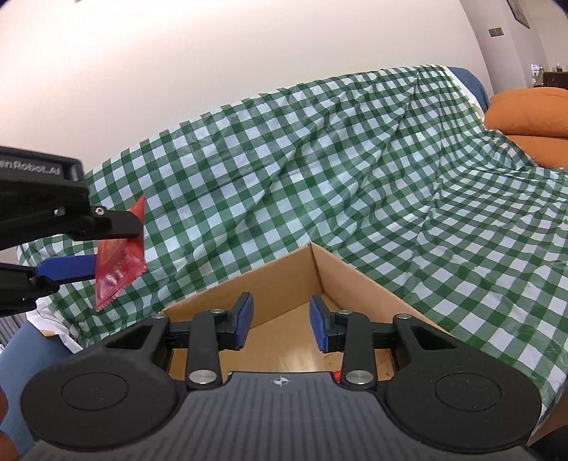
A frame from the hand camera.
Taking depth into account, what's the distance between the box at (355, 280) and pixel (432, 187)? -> 56.4 cm
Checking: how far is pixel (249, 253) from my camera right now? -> 64.0 cm
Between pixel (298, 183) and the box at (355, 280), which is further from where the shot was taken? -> Pixel (298, 183)
